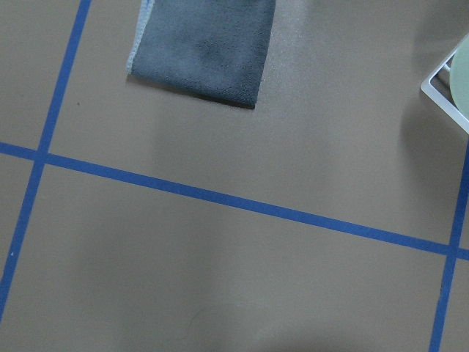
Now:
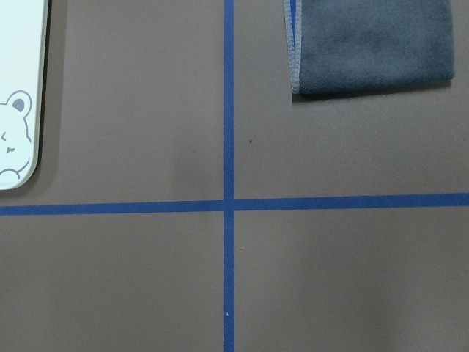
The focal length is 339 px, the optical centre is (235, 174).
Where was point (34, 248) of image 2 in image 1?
out of view
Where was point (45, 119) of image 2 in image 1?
out of view
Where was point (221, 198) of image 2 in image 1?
[35, 148]
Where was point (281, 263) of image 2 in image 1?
[73, 219]
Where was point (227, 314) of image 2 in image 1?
[12, 254]
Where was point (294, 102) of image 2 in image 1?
[127, 81]
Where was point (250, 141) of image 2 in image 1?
[78, 103]
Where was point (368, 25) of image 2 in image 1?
[205, 36]
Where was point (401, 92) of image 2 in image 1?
[215, 102]
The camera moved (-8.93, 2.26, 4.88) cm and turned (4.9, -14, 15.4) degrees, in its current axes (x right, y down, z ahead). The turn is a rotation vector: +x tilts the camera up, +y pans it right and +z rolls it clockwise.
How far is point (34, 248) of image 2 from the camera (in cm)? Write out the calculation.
In image 1: out of view, so can't triangulate
Depth ≈ 34.8 cm
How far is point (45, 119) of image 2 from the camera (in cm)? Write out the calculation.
In image 1: out of view, so can't triangulate
Depth ≈ 36.5 cm
